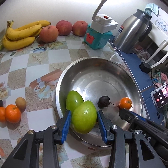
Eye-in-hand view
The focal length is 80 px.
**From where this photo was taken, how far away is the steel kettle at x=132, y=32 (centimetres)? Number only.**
26.9

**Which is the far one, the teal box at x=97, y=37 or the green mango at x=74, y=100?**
teal box

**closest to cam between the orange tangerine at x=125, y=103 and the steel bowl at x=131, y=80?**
orange tangerine

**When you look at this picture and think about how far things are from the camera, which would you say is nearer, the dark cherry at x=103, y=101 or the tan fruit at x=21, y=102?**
tan fruit

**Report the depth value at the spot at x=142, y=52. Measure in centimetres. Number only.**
42.9

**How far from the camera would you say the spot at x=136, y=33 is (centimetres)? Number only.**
25.9

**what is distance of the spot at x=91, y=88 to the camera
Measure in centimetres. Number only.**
20.3

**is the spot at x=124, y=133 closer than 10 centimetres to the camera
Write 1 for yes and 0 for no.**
1

